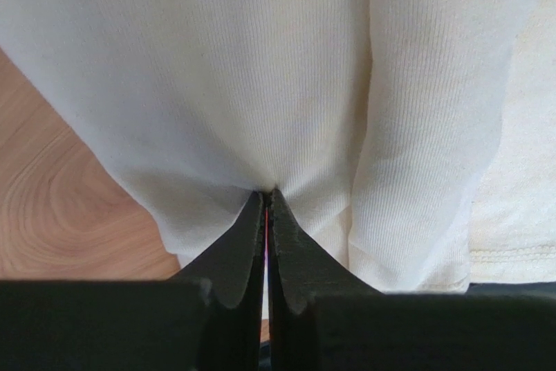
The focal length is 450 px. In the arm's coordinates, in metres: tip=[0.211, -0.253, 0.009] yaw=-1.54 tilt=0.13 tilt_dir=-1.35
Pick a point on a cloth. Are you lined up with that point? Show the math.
Cloth: at (236, 75)
Spot straight below the gripper: (265, 192)
Offset right in the picture ≈ -0.007 m
Offset up in the picture ≈ 0.055 m
Picture right, in the arm's axes = (cos(yaw), sin(yaw)) = (cos(-1.54), sin(-1.54)) = (0.031, -1.000)
Picture up, in the arm's axes = (-sin(yaw), cos(yaw)) = (1.000, 0.031)
Move = offset right × picture right + offset up × picture up = -0.007 × (0.031, -1.000) + 0.055 × (1.000, 0.031) = (0.055, 0.009) m
New position = tip + move = (0.211, -0.253) + (0.055, 0.009) = (0.266, -0.244) m
Distance to move = √(0.055² + 0.009²) = 0.056 m
Lined up (within 0.02 m)? 0.056 ≥ 0.02, so no
